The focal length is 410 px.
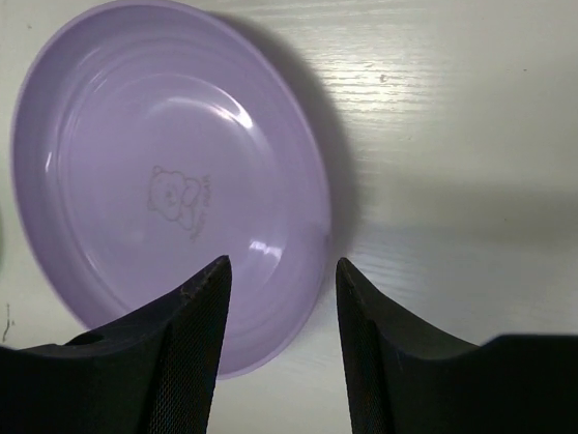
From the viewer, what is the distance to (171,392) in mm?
83

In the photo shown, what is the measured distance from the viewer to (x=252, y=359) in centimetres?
21.5

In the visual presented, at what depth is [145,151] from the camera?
0.753ft

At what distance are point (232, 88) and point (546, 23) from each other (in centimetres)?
13.4

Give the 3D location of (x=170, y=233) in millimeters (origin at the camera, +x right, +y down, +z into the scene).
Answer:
(-69, 10, 238)

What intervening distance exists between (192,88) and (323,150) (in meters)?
0.075

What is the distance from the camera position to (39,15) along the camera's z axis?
0.783 feet

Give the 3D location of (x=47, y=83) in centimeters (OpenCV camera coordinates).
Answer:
(-13.9, -7.7, 23.4)

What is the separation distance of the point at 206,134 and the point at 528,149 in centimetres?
14.9

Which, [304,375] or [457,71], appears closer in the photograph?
[457,71]

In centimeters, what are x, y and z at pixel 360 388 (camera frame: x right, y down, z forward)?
(1.6, 3.7, 8.8)

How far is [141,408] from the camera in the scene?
0.067 metres

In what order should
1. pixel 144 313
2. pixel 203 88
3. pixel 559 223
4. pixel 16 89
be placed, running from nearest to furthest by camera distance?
pixel 144 313
pixel 559 223
pixel 203 88
pixel 16 89

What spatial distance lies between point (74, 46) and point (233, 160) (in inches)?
4.30

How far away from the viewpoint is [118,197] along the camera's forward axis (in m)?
0.246

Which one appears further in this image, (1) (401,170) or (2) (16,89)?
(2) (16,89)

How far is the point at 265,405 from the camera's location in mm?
246

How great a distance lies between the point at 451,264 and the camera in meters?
0.184

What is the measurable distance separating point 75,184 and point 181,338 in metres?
0.205

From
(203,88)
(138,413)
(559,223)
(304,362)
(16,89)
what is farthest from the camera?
(16,89)

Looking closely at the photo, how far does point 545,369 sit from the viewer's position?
0.032 metres

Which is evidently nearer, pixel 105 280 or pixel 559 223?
pixel 559 223

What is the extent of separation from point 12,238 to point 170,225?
0.148m
